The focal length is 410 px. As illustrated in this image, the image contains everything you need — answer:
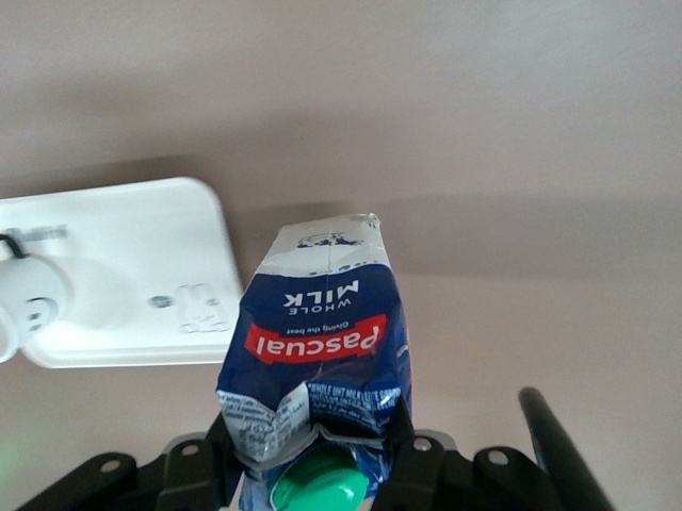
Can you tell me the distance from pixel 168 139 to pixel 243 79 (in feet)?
0.320

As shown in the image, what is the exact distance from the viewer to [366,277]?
200 mm

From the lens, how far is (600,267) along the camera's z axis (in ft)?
1.299

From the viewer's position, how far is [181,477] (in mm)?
99

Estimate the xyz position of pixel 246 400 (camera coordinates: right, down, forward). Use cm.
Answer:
(-3.0, 4.5, 12.8)

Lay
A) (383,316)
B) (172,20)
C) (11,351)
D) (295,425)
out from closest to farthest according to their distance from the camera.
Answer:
1. (295,425)
2. (383,316)
3. (172,20)
4. (11,351)

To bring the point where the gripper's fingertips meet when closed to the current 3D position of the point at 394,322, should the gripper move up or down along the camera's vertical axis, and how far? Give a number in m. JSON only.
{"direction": "up", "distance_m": 0.034}

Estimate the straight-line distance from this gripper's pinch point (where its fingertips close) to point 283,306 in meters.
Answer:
0.045

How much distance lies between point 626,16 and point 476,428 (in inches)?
17.15

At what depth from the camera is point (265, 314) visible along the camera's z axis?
0.575 feet

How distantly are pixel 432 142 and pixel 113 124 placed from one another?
0.308 meters

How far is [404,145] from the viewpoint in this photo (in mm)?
375

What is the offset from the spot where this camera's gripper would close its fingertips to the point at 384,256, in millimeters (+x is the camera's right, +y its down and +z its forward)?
(33, -60, 65)

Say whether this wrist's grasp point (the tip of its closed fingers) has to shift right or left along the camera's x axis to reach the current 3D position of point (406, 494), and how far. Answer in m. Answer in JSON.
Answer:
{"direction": "right", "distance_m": 0.024}

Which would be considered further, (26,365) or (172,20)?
(26,365)

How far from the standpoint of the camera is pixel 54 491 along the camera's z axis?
97 millimetres

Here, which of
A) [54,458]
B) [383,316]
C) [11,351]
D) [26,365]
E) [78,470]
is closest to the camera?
[78,470]

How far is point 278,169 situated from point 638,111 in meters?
0.316

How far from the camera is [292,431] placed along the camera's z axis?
0.129 meters

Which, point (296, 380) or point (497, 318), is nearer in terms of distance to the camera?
point (296, 380)

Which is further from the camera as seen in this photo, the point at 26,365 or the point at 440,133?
the point at 26,365

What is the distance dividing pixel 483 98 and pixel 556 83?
0.059m

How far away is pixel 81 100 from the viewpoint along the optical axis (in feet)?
1.301

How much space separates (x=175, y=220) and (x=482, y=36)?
335 mm

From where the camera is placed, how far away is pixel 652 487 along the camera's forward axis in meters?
0.497

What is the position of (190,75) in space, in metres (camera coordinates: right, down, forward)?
(-0.140, -0.167, 0.374)

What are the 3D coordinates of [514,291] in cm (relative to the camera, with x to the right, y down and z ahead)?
(17.3, 3.5, 41.7)
